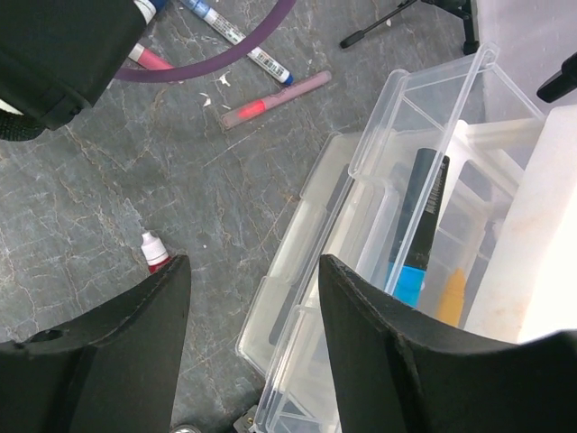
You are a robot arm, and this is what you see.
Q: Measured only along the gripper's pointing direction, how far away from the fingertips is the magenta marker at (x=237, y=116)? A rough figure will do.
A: 19 centimetres
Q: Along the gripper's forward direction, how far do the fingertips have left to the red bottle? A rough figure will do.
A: 9 centimetres
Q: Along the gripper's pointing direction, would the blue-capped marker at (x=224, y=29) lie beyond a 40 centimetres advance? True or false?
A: false
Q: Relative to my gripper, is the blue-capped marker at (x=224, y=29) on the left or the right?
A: left
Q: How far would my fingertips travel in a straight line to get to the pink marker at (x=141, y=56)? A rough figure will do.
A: 22 centimetres
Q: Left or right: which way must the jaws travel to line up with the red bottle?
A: left
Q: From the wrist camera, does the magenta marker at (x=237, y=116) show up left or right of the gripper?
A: left
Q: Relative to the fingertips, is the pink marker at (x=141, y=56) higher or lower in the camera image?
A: higher
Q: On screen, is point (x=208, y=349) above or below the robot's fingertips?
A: below
